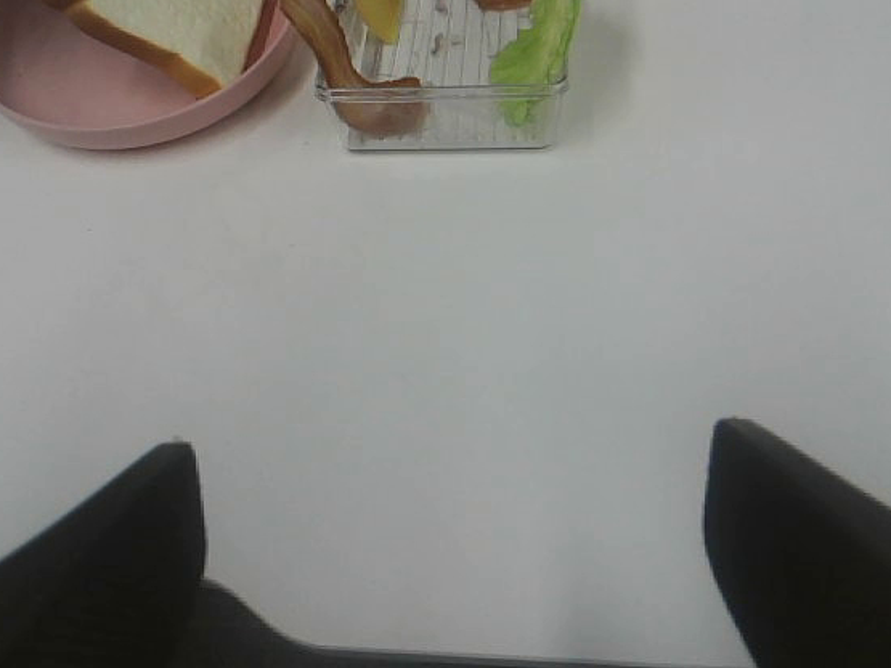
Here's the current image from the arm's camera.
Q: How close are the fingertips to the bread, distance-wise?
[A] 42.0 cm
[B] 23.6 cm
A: A
